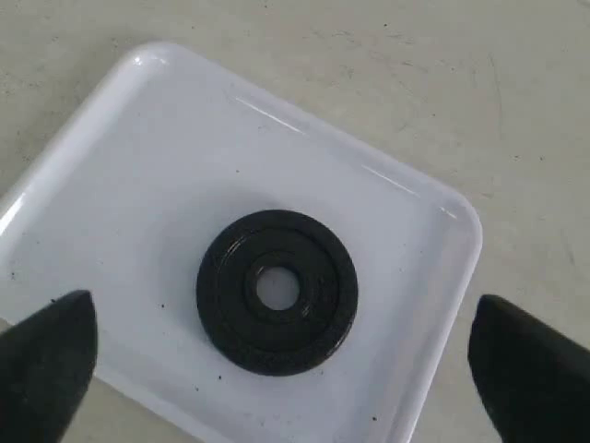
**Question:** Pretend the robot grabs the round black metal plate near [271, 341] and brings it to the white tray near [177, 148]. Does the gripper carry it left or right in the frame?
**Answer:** Left.

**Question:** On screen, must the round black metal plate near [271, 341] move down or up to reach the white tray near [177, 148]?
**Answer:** Up.

